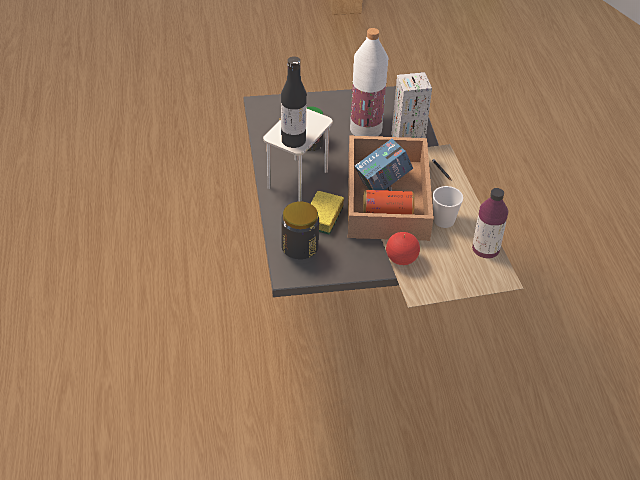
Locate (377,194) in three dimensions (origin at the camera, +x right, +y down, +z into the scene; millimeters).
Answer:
(140, -111, 2358)

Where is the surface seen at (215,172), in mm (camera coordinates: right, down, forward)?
(-423, -273, 3917)

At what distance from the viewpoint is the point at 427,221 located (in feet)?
7.549

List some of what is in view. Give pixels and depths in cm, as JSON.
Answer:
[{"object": "bottle", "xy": [369, 87], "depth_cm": 249.8}, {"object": "can", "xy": [388, 202], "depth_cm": 234.9}]

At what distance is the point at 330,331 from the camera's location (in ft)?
10.975

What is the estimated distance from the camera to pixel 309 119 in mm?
2406

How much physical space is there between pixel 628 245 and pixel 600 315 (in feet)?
1.295

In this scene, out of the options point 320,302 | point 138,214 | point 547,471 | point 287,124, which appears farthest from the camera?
point 138,214

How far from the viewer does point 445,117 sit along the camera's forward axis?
4.206 meters

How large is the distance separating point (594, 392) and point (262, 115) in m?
1.452

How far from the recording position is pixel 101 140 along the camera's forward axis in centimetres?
404.2

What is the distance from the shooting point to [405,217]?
7.526 ft

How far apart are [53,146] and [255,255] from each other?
1.056 m

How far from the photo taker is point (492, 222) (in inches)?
87.62

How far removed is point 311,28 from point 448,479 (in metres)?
2.497

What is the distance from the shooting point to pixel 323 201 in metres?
2.390

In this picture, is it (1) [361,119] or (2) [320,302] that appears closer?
(1) [361,119]

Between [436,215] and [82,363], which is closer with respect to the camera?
[436,215]
